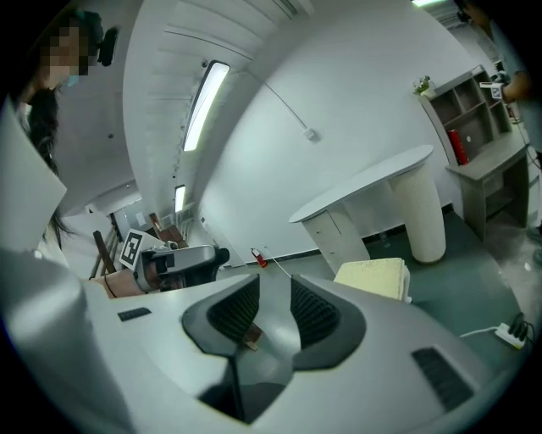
Quick one: depth of the stool @ (x=373, y=277)? (Unit: feet) Answer in a sentence.
That's 1.4 feet.
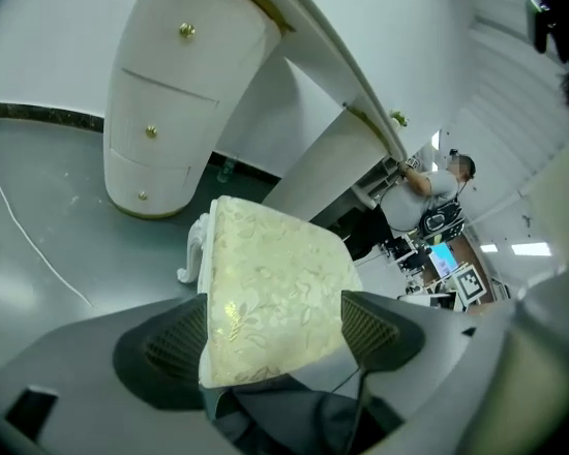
Quick one: depth of the spot at (x=306, y=322)? (Unit: feet) Answer in a sentence.
That's 0.6 feet.
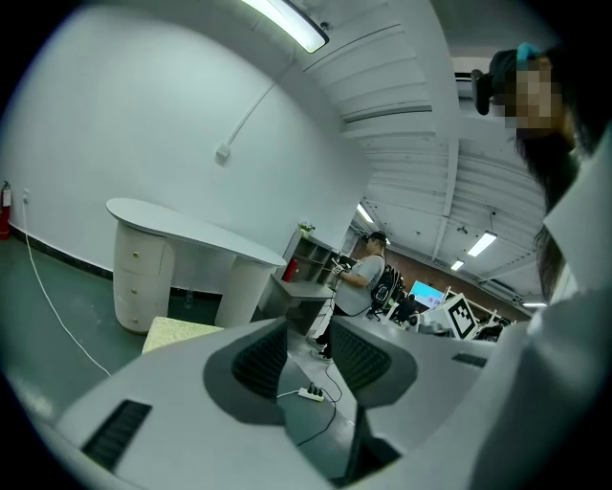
Quick one: depth of the spot at (x=256, y=146)? (Unit: feet) Answer in a sentence.
That's 3.4 feet.
